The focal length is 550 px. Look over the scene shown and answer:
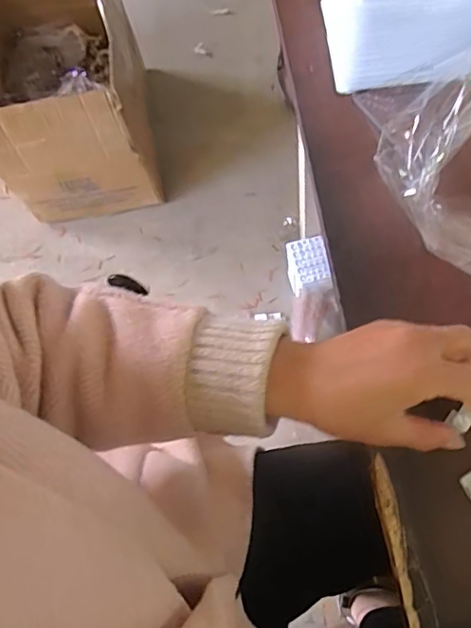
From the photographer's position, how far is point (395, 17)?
42.0cm

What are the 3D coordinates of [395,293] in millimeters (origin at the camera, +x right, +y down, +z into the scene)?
(123, -12, 405)

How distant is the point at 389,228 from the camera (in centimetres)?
42.0

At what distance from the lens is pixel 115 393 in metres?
0.334

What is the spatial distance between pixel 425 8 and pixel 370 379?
280 mm

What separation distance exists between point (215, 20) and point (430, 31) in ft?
3.934

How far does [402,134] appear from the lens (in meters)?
0.386

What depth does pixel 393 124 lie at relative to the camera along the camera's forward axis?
386mm

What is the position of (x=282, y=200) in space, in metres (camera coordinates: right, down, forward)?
(0.119, -0.236, 1.264)

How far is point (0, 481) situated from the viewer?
9.07 inches

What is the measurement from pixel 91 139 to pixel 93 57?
0.296m

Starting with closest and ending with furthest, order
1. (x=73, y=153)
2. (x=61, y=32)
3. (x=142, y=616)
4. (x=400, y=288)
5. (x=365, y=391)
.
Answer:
(x=142, y=616) < (x=365, y=391) < (x=400, y=288) < (x=73, y=153) < (x=61, y=32)

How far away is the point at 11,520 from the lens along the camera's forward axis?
223mm

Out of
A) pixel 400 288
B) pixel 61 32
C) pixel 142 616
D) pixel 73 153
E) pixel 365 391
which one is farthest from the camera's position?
pixel 61 32

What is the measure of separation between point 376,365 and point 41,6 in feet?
4.040

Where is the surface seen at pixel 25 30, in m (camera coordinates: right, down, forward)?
(-0.401, -0.549, 1.288)

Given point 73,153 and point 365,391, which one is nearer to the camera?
point 365,391

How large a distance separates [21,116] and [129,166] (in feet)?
0.634

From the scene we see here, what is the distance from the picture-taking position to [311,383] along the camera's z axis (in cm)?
31.6

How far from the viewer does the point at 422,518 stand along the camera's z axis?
1.163ft

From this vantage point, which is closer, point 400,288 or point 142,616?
point 142,616

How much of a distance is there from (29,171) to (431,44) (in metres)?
0.892
